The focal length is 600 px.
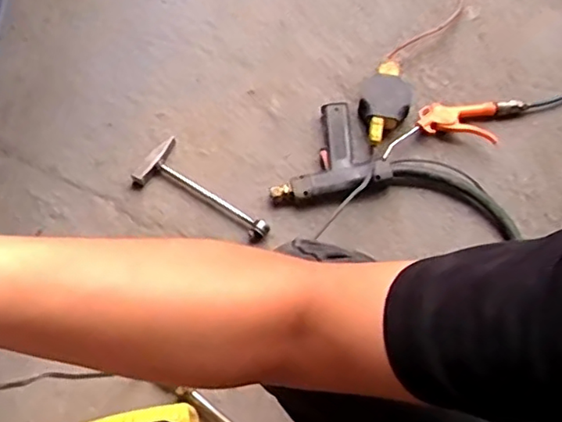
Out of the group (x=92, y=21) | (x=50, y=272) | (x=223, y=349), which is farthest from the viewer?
(x=92, y=21)

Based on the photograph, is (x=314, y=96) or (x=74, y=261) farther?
(x=314, y=96)

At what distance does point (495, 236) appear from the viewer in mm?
969

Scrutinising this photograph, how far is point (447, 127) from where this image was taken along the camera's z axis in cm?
101.2

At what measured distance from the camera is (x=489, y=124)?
1021 mm

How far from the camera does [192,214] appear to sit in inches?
38.60

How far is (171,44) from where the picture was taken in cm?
110.0

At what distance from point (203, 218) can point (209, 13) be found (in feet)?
1.354

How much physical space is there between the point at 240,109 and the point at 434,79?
35.3 cm

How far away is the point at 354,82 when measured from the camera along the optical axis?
1082 mm

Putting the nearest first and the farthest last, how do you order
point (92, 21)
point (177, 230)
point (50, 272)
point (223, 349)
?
point (50, 272) < point (223, 349) < point (177, 230) < point (92, 21)

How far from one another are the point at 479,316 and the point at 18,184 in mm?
929

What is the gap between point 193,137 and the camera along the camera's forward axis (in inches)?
40.74

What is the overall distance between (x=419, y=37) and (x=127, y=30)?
1.787 feet

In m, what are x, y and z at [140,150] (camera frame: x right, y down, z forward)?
(-0.242, -0.104, 1.025)

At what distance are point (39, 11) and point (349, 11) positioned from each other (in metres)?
0.592

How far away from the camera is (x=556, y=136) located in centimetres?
103.0

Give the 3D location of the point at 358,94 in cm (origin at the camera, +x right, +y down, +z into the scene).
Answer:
(13.3, -20.0, 102.5)

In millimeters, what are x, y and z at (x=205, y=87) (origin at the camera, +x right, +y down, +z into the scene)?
(-136, -221, 1064)

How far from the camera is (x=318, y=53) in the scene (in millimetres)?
1103

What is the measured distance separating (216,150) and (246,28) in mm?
249

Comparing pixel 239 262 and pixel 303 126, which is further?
pixel 303 126

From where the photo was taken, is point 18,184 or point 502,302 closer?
point 502,302
